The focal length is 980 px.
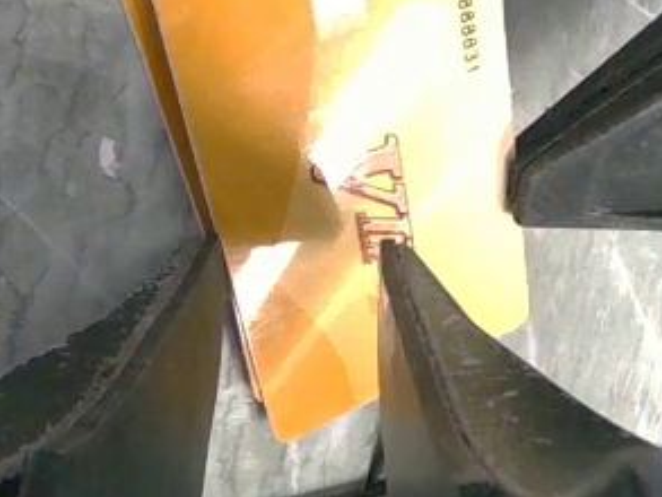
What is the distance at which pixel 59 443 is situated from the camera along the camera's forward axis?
0.241 feet

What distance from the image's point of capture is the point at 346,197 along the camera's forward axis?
159 millimetres

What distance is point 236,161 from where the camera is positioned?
0.147 metres

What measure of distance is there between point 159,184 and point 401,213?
0.143 ft

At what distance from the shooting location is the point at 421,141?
16.1 cm

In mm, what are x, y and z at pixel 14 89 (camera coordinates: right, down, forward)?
(-40, -20, 122)

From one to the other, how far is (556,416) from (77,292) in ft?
0.258

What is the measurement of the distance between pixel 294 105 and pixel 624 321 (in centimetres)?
16.5

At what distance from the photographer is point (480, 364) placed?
95 millimetres

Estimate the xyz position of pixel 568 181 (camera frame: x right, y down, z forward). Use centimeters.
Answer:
(4.0, -1.2, 16.5)

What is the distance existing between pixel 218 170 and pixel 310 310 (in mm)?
33

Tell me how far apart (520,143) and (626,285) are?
11.9 cm

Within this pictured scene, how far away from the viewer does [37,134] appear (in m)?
0.127

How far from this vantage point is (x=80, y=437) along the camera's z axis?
7.6 centimetres

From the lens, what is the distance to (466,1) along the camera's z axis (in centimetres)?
15.4

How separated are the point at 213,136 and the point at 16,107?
30mm

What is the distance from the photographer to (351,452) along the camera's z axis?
0.651 ft

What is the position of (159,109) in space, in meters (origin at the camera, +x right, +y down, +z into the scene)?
(-0.025, -0.020, 0.139)
